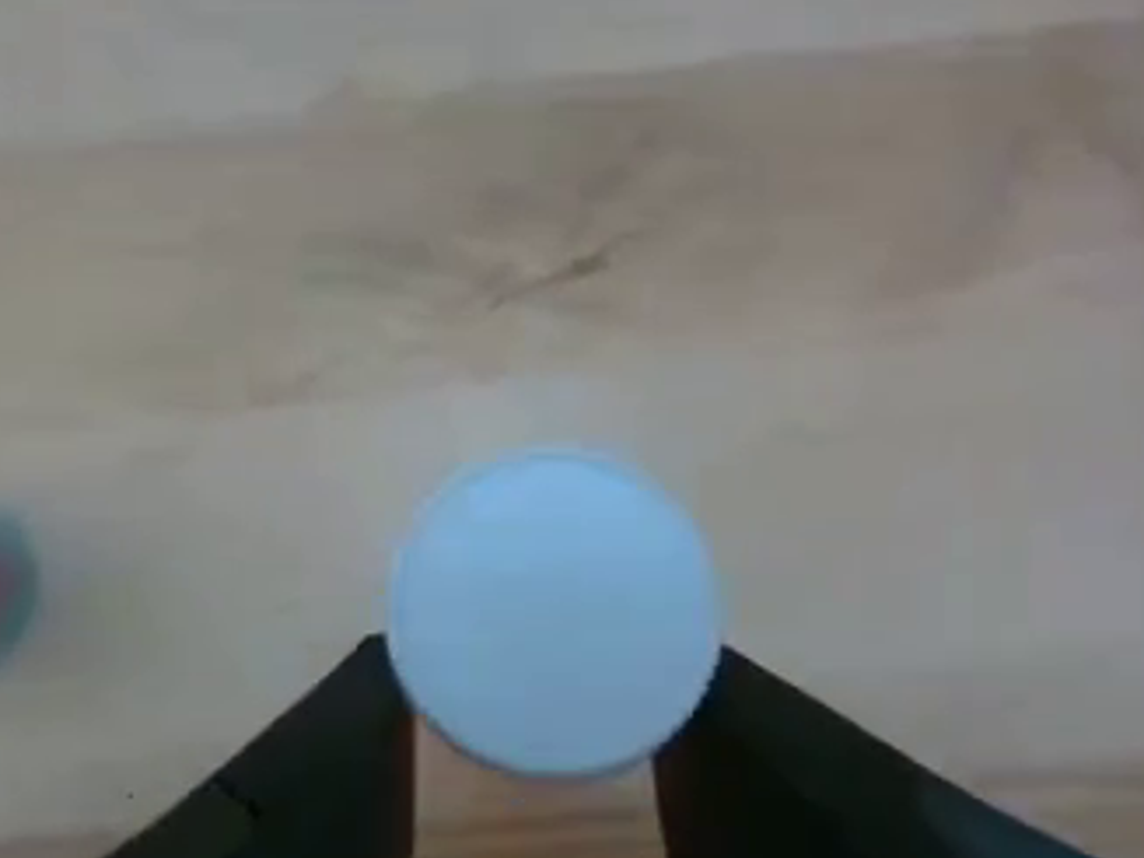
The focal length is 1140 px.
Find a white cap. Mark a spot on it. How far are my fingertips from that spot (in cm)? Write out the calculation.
Where the fingertips would meet: at (529, 686), depth ~ 11.0 cm
White cap: at (558, 604), depth ~ 8.5 cm
Ahead = object depth - fingertip depth = 8.5 - 11.0 = -2.5 cm
Right of the fingertips ~ 0.0 cm
Down from the fingertips ~ -1.0 cm
Straight-line distance = sqrt(ahead**2 + right**2 + down**2) = sqrt((-2.5)**2 + 0.0**2 + (-1.0)**2) = 2.7 cm
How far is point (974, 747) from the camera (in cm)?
14.7
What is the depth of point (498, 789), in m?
0.147
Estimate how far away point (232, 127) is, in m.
0.162
